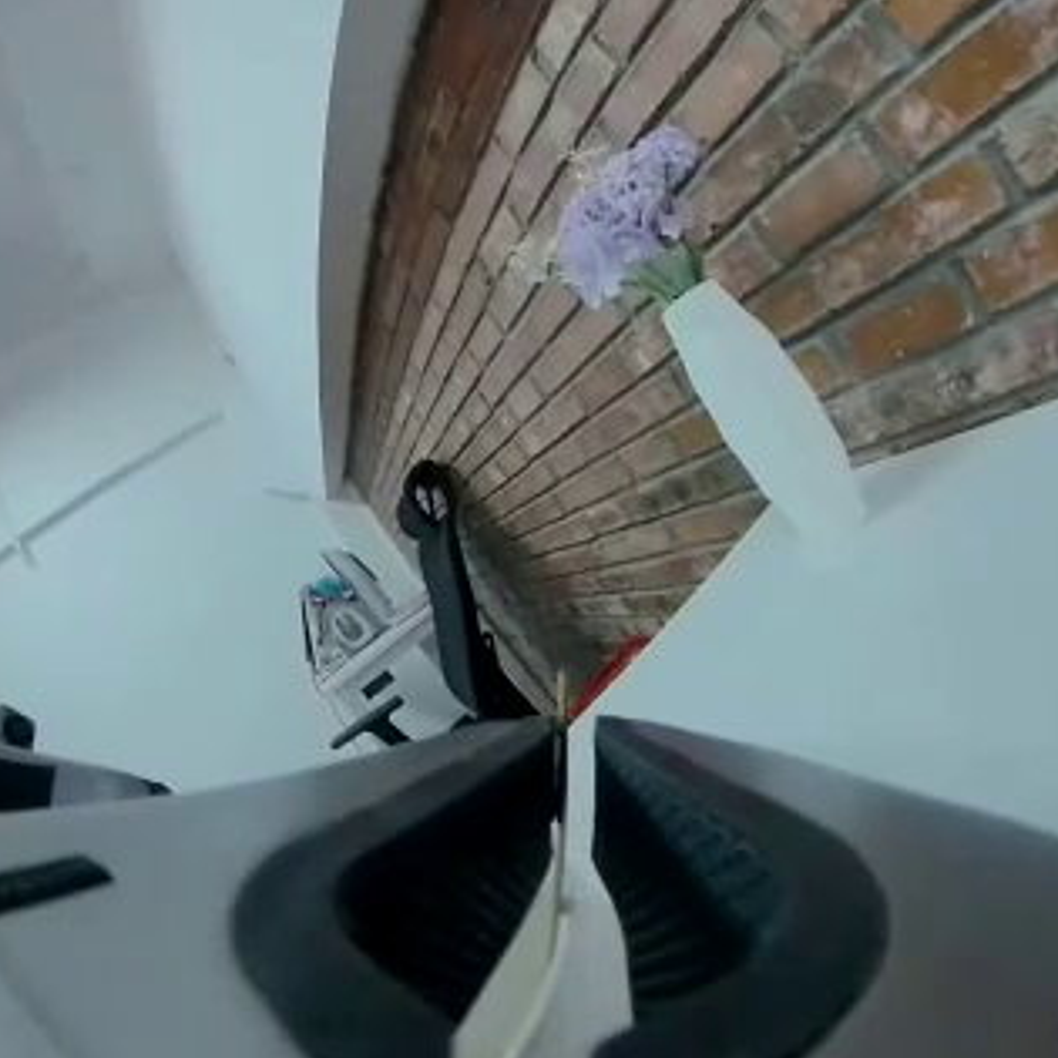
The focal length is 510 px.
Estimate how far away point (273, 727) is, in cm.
205.9
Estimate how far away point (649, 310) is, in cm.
54.8
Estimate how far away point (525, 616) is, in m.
1.500
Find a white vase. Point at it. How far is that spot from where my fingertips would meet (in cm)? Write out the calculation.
Where the fingertips would meet: at (531, 710), depth ≈ 10.7 cm
White vase: at (754, 394), depth ≈ 35.0 cm
Ahead = object depth − fingertip depth = 35.0 − 10.7 = 24.3 cm
Right of the fingertips ≈ 14.5 cm
Down from the fingertips ≈ -10.9 cm
Distance = √(ahead² + right² + down²) = √(24.3² + 14.5² + (-10.9)²) = 30.3 cm
